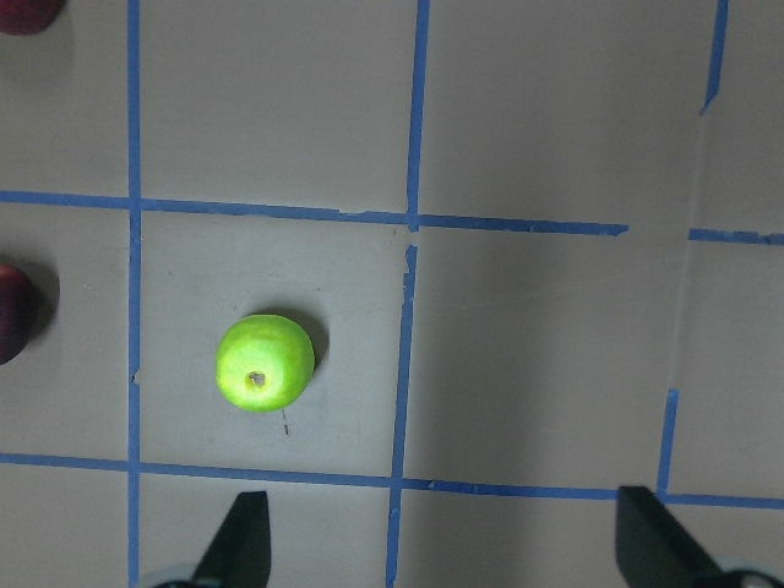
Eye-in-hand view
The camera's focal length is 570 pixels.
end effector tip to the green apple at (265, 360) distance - 0.300 metres
